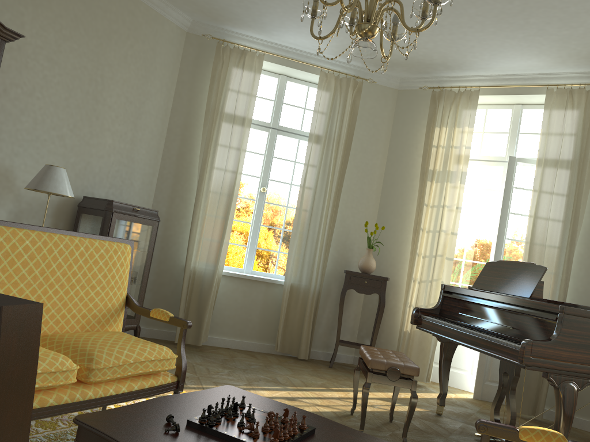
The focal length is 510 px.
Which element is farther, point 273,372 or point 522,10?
point 273,372

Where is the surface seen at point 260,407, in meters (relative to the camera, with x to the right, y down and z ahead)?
(-0.15, 0.81, 2.22)

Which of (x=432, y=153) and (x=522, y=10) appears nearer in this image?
(x=522, y=10)

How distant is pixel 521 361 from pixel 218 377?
2.52 m

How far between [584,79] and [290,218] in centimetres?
360

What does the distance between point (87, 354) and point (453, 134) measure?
477cm

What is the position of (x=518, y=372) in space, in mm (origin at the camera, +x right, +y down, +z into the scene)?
(1719, 1165, 3935)

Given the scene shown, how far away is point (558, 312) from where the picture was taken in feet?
10.8

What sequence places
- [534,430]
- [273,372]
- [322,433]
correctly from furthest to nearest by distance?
[273,372] > [322,433] > [534,430]

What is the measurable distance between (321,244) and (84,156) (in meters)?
2.73

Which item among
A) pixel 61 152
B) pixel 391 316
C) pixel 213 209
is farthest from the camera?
pixel 391 316

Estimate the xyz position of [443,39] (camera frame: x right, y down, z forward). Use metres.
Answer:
(1.52, -1.84, 5.20)

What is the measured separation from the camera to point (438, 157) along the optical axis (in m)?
5.95

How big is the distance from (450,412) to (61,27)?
16.3 feet

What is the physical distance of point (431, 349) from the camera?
5673mm

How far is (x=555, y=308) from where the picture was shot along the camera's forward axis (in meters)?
3.33

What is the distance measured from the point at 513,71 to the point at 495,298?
2962mm

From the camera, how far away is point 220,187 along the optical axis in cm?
575

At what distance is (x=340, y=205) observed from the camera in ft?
20.6

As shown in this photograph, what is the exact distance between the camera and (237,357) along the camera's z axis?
545 centimetres

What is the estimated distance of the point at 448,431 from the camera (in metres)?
4.11

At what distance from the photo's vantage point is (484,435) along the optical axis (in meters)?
1.83

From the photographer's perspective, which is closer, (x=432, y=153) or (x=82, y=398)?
(x=82, y=398)
